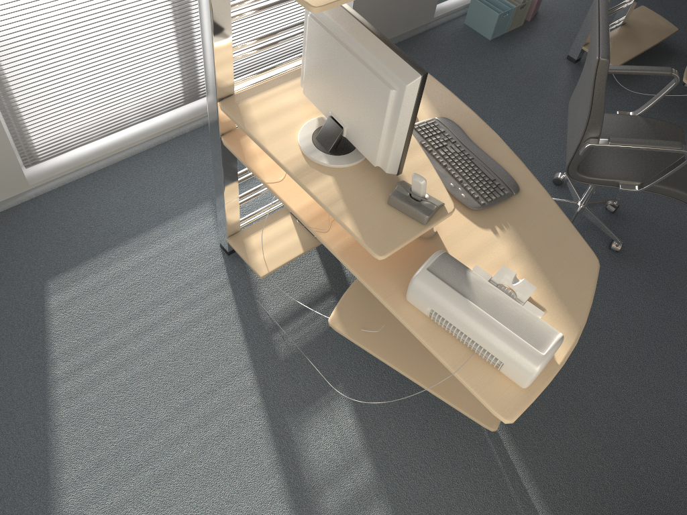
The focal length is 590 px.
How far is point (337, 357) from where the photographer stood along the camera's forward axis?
2.50 metres

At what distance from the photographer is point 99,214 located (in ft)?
9.26

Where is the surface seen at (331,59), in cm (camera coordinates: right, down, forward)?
(-4, -60, 180)

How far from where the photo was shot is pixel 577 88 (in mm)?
2774

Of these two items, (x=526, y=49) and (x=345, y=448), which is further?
(x=526, y=49)

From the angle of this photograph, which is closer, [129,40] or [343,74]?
[343,74]

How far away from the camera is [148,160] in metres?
3.07

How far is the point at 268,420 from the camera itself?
7.57 feet

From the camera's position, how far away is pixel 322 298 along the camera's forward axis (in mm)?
2674

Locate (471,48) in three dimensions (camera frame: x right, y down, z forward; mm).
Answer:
(864, -1412, 4021)

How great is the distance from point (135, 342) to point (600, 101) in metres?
2.09

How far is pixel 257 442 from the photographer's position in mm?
2249

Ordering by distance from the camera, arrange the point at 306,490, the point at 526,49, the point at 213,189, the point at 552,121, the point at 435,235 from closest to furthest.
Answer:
the point at 435,235
the point at 306,490
the point at 213,189
the point at 552,121
the point at 526,49

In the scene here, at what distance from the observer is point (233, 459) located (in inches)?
86.6

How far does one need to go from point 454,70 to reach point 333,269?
1.83 metres

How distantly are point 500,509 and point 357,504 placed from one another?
1.74ft

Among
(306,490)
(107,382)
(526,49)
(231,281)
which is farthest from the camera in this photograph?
(526,49)

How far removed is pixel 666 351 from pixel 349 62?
2.01 m

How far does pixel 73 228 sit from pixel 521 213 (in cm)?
199

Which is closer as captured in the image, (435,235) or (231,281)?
(435,235)

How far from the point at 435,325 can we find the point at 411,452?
747 millimetres

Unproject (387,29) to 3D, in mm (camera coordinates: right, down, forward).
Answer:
(284, -1474, 3851)

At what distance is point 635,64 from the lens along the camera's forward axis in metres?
4.13
